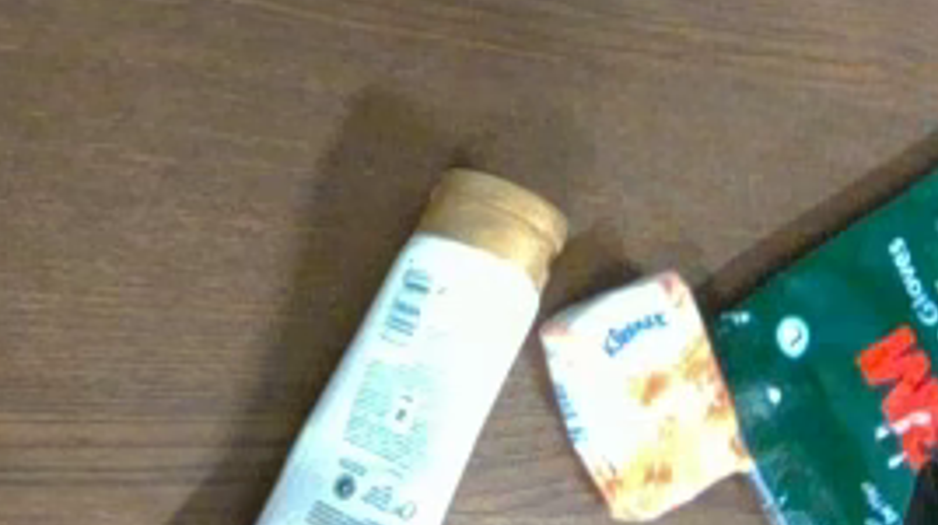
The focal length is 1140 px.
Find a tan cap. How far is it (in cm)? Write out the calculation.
Pixel: (488, 215)
Opposite edges: (434, 190), (559, 252)
Apparent span = √((559 - 434)² + (252 - 190)²) = 140 px
Physical span ≈ 4.6 cm
Distance from the camera = focal length · physical span / apparent span = 1140 · 4.6 / 140 = 37.5 cm
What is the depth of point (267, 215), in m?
0.393
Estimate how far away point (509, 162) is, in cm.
42.5
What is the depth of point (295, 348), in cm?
38.8
